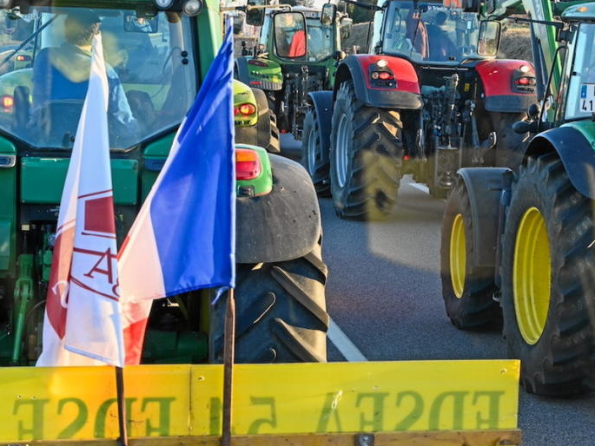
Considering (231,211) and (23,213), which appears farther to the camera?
(23,213)

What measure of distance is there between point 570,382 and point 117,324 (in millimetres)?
3815

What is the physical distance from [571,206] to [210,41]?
89.6 inches

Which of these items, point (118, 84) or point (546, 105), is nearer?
point (118, 84)

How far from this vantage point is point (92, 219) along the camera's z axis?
3514 mm

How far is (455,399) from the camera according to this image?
388cm

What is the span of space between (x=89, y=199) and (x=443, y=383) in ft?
4.20

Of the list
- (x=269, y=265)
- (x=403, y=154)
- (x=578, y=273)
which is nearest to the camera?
(x=269, y=265)

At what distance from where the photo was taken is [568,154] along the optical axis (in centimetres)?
664

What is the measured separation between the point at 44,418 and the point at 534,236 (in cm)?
441

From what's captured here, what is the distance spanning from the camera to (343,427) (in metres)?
3.83

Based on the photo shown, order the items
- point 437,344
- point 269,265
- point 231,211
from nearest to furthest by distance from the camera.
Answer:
point 231,211 → point 269,265 → point 437,344

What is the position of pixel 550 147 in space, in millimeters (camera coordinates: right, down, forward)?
(1523, -452, 7147)

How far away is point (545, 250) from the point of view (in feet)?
24.4

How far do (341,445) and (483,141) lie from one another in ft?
31.5

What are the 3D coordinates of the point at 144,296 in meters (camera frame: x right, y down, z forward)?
(-0.45, 0.22, 3.57)

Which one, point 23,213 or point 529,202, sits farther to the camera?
point 529,202

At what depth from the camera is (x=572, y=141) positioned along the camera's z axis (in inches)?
265

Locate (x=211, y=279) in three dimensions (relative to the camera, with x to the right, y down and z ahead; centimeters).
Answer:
(-25, 16, 349)

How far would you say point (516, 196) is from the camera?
7.39m

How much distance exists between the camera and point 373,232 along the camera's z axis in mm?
12590

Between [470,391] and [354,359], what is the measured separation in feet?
11.6

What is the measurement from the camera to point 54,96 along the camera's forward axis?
5.52 metres
